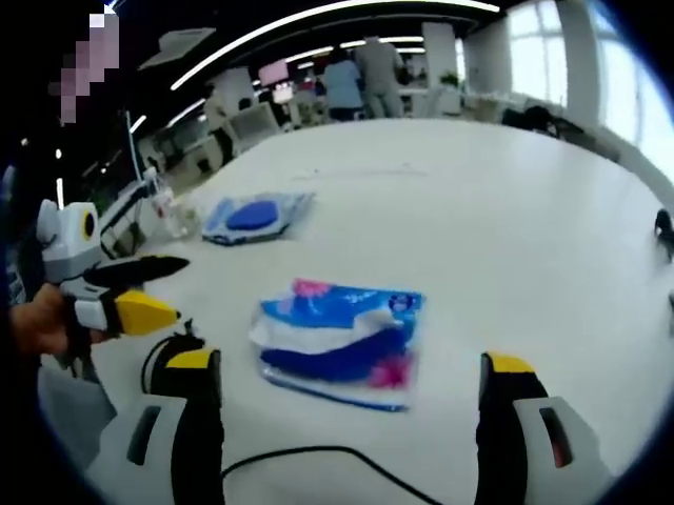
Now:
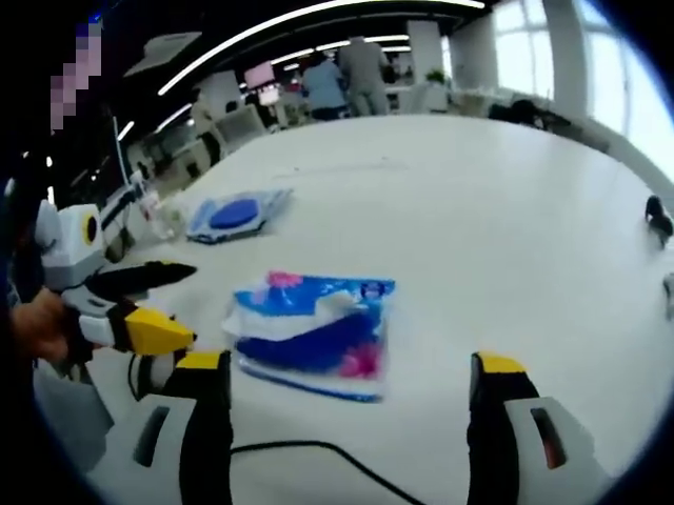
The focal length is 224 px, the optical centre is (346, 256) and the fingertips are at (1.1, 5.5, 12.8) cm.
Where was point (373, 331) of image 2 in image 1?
[405, 345]
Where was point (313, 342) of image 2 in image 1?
[345, 355]
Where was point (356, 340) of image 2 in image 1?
[385, 352]
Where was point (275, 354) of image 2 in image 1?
[303, 365]
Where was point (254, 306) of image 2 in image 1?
[281, 316]
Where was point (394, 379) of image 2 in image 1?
[422, 390]
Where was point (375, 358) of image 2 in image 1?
[404, 369]
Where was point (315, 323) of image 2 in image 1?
[351, 338]
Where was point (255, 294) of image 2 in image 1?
[281, 303]
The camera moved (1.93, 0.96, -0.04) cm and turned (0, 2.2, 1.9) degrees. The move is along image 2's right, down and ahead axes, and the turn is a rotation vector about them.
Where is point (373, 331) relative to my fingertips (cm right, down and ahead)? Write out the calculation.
Match in image 1: (405, 345)
Lens distortion: too large to triangulate
Estimated depth ≈ 14.7 cm
Right of the camera ≈ 1.8 cm
Down from the camera ≈ 5.2 cm
From the fingertips = (right, down, depth) − fingertips = (1.8, 5.2, 14.7) − (1.1, 5.5, 12.8) = (0.7, -0.3, 1.9) cm
Would the fingertips close on that exact spot? no
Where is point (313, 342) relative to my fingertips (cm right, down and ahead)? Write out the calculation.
Match in image 1: (345, 355)
Lens distortion: too large to triangulate
Estimated depth ≈ 14.6 cm
Right of the camera ≈ -2.3 cm
Down from the camera ≈ 6.0 cm
From the fingertips = (right, down, depth) − fingertips = (-2.3, 6.0, 14.6) − (1.1, 5.5, 12.8) = (-3.4, 0.5, 1.8) cm
Would the fingertips close on that exact spot? no
